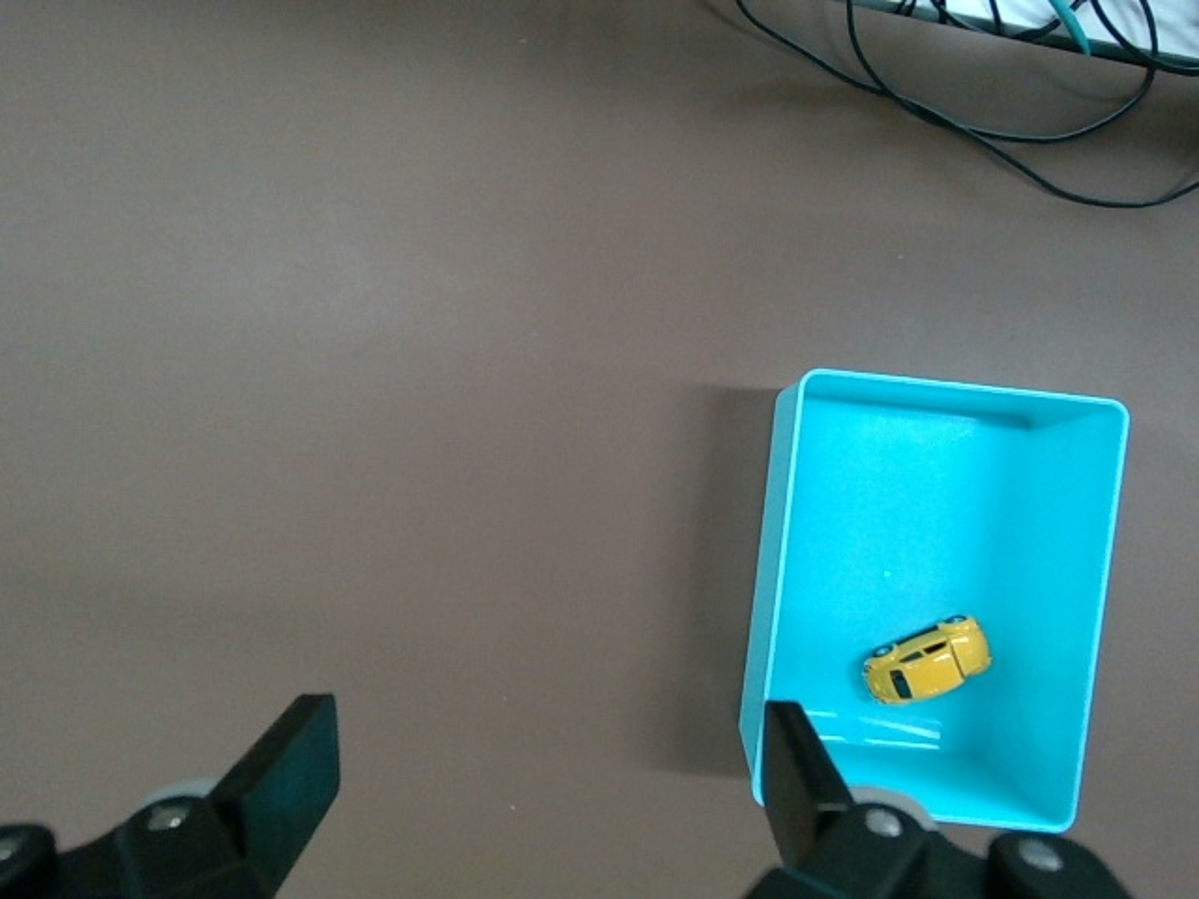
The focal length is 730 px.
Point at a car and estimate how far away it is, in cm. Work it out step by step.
Pixel: (926, 663)
Opposite edges: (868, 688), (987, 638)
Apparent size = √((987 - 868)² + (688 - 638)²) = 129 px
Physical size ≈ 10.4 cm
Depth = focal length · physical size / apparent size = 730 · 10.4 / 129 = 58.9 cm
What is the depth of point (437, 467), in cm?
60.7
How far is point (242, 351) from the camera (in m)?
0.601
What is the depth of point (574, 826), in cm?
62.2
